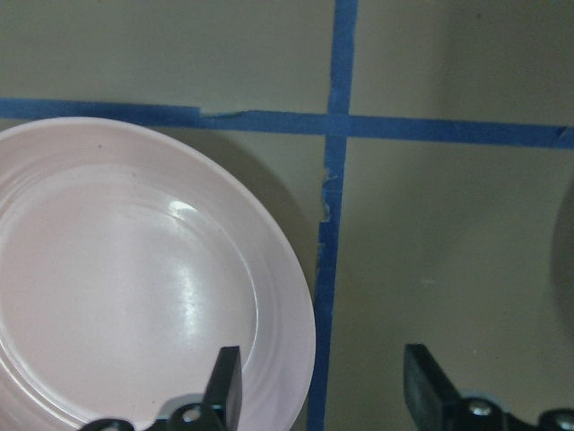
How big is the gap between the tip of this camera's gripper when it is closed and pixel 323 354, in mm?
63

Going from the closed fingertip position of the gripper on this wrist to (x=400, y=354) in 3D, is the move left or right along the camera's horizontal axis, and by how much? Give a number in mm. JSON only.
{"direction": "right", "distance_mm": 46}

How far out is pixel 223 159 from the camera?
0.199 m

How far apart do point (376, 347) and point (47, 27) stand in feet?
0.727

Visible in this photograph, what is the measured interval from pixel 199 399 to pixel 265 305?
0.068m

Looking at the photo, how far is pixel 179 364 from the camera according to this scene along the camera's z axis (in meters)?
0.225

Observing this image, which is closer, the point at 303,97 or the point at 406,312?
the point at 303,97

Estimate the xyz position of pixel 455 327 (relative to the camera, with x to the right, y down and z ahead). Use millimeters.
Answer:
(84, 56, 212)

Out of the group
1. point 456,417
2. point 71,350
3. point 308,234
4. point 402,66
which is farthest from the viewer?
point 71,350

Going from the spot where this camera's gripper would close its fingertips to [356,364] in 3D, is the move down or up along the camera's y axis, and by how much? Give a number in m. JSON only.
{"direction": "down", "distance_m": 0.020}

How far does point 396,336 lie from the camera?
0.215 meters

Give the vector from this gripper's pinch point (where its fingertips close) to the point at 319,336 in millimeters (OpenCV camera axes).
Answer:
(4, 5, 58)

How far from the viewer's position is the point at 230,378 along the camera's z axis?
12.9cm

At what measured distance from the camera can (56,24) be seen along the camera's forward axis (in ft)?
0.617

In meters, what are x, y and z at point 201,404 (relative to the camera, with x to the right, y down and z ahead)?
(-0.024, 0.050, 0.112)

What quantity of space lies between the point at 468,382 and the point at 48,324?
226 millimetres

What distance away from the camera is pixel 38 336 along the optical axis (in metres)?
0.226

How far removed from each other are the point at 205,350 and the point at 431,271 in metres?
0.124

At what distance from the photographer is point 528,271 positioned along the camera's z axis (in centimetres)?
20.2

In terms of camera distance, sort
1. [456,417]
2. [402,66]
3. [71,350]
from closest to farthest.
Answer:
[456,417] < [402,66] < [71,350]

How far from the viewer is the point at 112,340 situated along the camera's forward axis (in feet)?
0.736

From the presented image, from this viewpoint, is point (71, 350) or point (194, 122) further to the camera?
point (71, 350)

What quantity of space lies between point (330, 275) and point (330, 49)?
10.6 centimetres

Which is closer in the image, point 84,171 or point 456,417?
point 456,417

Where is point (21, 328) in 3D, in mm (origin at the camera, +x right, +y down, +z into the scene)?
(-146, 60, 225)

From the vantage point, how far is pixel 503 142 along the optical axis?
188 millimetres

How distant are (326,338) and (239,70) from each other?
139 mm
